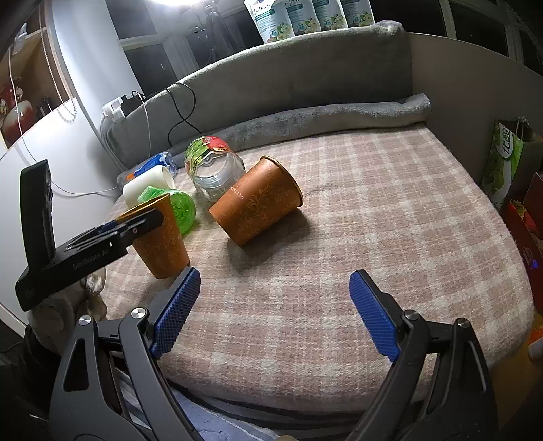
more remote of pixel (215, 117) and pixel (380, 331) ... Pixel (215, 117).
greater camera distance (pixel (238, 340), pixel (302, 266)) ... Pixel (302, 266).
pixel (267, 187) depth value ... 20 centimetres.
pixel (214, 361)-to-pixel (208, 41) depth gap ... 70 centimetres.
